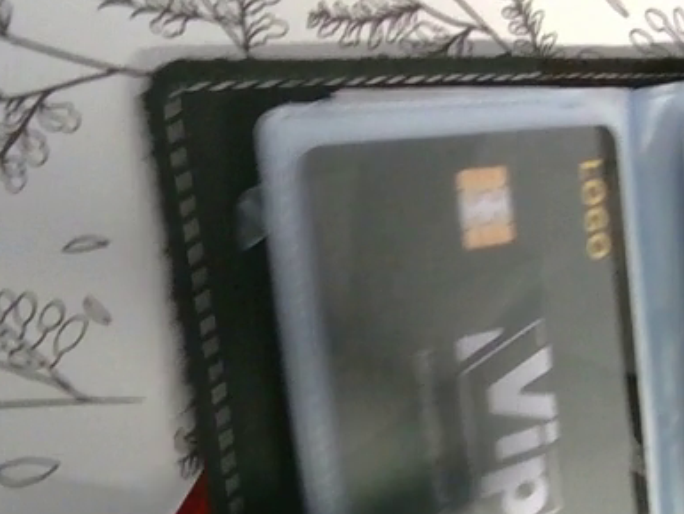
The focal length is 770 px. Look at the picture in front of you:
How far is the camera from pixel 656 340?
12.0 cm

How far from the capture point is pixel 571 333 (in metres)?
0.11

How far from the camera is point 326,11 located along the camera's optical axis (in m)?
0.11

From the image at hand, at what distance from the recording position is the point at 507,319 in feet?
0.36

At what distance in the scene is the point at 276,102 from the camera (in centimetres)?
10.3

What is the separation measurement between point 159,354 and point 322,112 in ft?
0.12

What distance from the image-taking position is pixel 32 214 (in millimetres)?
93

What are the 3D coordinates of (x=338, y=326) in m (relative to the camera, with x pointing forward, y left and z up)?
(0.100, 0.000, -0.009)

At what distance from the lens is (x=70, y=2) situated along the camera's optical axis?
0.09 meters

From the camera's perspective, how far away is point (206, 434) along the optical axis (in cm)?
10.1

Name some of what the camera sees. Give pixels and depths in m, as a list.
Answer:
- card holder [535, 386]: 0.111 m

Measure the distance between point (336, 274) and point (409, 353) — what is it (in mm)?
15

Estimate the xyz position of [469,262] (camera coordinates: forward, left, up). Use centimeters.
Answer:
(10.7, -1.8, -0.1)

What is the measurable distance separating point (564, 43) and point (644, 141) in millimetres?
21

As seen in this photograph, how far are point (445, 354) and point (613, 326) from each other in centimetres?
3.1
